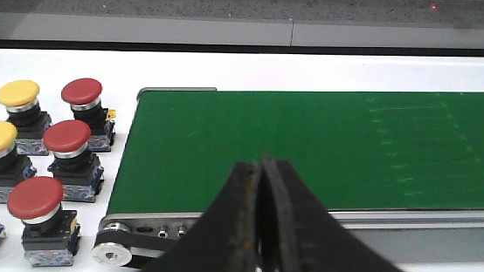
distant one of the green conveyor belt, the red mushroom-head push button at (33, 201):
The green conveyor belt
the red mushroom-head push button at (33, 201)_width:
3.7 cm
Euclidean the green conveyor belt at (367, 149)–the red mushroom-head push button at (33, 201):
27.0 cm
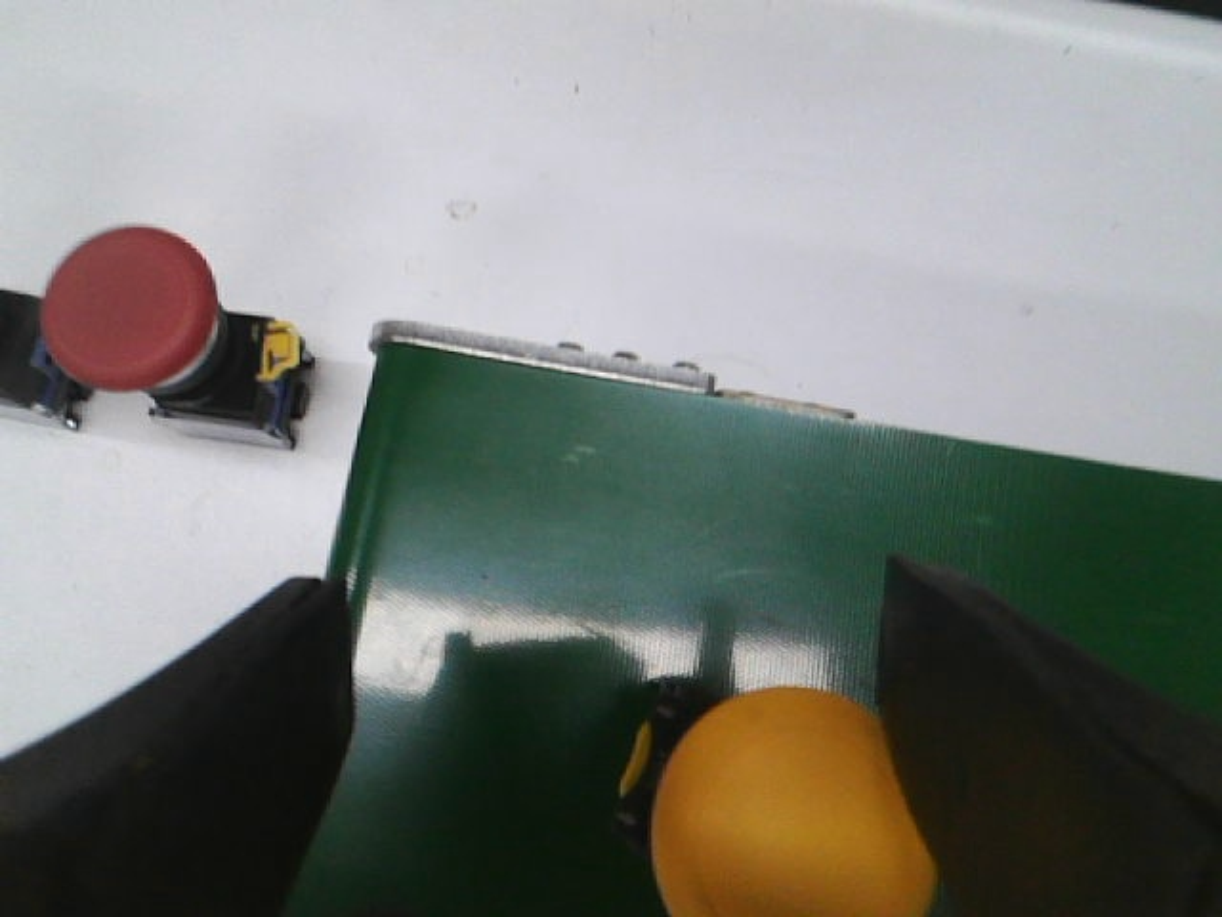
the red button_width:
3.8 cm
